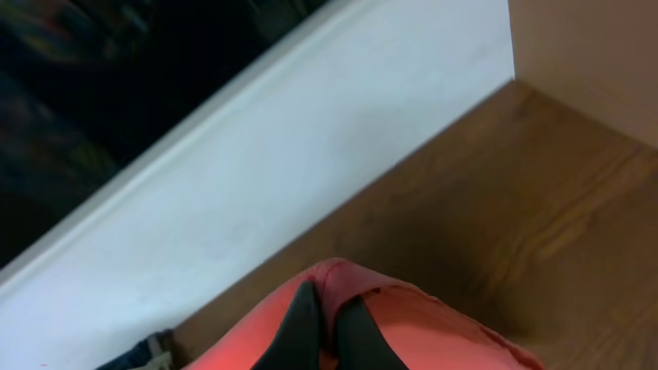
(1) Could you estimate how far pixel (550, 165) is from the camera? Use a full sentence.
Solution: Pixel (550, 165) sits 62 cm from the camera.
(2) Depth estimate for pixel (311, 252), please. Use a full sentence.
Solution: From where the picture was taken, pixel (311, 252) is about 79 cm away.
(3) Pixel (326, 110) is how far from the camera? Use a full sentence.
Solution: The picture puts pixel (326, 110) at a depth of 60 cm.
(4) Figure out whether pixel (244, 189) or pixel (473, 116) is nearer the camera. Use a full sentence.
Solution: From the camera's viewpoint, the closer of pixel (473, 116) and pixel (244, 189) is pixel (244, 189).
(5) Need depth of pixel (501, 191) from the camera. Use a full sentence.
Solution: The estimated depth of pixel (501, 191) from the camera is 64 cm.
